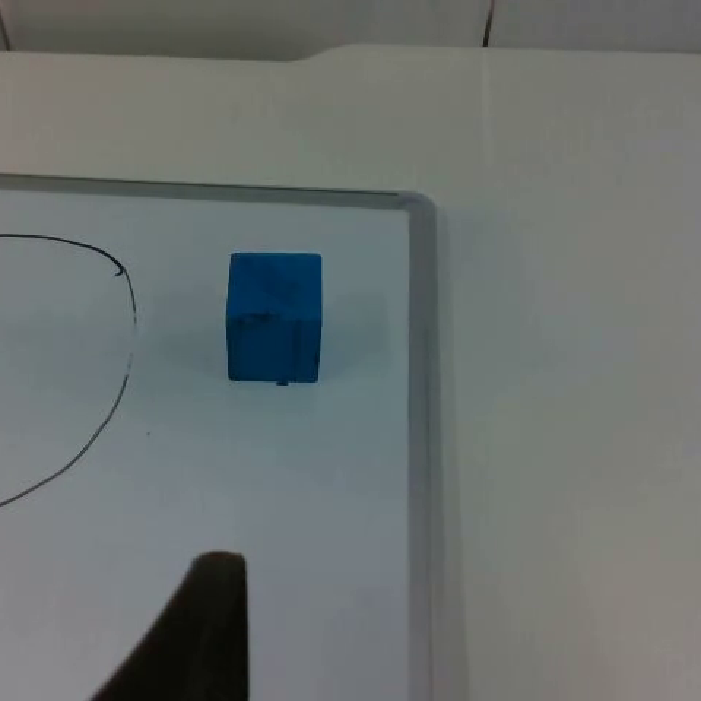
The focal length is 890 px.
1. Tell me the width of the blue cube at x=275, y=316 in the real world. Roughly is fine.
Around 2 in
